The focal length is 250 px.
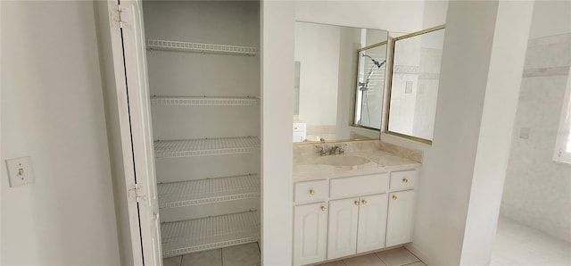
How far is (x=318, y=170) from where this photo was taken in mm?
1823

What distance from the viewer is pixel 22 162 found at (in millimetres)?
1057

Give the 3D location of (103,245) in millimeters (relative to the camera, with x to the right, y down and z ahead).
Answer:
(-993, 617, 1345)

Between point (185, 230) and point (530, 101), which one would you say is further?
point (530, 101)

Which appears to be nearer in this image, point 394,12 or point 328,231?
point 328,231

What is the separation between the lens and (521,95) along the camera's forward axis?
107 inches

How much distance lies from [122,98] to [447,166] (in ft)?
6.95

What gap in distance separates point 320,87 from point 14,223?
2.12 metres

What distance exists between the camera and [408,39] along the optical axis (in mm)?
2346

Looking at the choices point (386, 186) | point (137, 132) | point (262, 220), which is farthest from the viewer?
point (386, 186)

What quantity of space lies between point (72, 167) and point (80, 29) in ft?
2.21

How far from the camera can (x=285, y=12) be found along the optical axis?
4.81 feet

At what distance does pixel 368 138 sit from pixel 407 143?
1.26 ft

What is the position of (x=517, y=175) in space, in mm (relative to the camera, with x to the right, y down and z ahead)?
(2633, 482, 2797)

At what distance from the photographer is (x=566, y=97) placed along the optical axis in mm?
2361

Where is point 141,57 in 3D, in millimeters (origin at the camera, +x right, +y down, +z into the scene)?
(-741, -388, 1265)

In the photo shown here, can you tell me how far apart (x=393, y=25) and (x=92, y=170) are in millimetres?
2682

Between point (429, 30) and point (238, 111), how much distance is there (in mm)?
1782

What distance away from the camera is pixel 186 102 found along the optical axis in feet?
5.84

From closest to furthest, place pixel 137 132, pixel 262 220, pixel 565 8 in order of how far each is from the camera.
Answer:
pixel 137 132 → pixel 262 220 → pixel 565 8

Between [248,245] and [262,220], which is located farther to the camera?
[248,245]

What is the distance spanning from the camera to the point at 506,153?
177 centimetres

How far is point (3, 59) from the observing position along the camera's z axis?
3.23 feet
